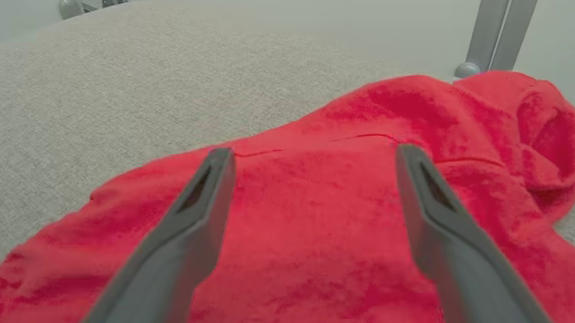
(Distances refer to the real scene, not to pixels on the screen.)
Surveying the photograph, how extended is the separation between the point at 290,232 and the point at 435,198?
87 mm

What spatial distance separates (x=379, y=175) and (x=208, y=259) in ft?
0.343

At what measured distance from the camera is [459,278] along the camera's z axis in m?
0.070

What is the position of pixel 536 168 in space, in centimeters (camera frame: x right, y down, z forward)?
(12.7, 0.4, 20.5)

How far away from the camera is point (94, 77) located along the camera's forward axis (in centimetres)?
35.3

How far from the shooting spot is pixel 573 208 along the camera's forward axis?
227 mm

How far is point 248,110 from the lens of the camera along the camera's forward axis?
12.02 inches

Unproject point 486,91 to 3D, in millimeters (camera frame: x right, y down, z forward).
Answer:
(116, -41, 232)

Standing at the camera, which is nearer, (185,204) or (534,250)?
(185,204)

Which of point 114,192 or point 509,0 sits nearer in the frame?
point 114,192

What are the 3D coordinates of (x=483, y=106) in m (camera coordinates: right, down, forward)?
(0.101, -0.028, 0.205)

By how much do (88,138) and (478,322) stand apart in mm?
284

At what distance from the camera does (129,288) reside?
71 millimetres

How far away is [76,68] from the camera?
36.9 centimetres

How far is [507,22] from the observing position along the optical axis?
1.838ft

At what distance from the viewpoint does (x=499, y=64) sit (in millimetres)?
598

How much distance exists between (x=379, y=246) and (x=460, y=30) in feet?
1.829

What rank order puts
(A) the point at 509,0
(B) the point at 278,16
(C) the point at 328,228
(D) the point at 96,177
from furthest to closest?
(B) the point at 278,16 > (A) the point at 509,0 > (D) the point at 96,177 > (C) the point at 328,228

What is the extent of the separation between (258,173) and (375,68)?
0.738 feet

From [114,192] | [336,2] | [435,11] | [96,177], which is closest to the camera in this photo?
[114,192]

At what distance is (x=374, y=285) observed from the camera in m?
0.160

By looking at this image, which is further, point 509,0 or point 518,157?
point 509,0

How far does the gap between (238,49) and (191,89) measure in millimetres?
83
